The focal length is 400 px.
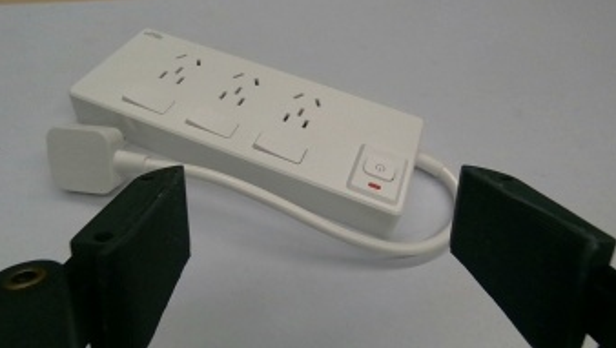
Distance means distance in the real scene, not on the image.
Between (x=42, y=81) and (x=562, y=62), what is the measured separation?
0.453 meters

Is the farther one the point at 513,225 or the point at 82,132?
the point at 82,132

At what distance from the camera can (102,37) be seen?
323 mm

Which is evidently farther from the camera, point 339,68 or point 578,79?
point 578,79

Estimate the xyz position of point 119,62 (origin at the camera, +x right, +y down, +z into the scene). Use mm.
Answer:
(-127, -75, 265)

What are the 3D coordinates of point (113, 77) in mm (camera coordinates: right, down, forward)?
(-126, -63, 254)

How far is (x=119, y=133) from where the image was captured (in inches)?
8.46

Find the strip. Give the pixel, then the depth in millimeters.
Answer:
(246,143), 233 millimeters

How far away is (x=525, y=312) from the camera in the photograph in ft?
0.272

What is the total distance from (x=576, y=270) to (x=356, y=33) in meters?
0.338

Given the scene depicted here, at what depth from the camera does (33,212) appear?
21.1cm

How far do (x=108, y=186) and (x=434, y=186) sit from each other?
0.199 meters

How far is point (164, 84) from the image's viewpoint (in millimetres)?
256

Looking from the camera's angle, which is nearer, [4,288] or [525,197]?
[4,288]

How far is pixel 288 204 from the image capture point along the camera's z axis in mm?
205

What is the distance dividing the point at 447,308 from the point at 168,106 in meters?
0.198

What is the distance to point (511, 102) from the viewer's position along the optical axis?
33.7cm

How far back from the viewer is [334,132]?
24.9 cm
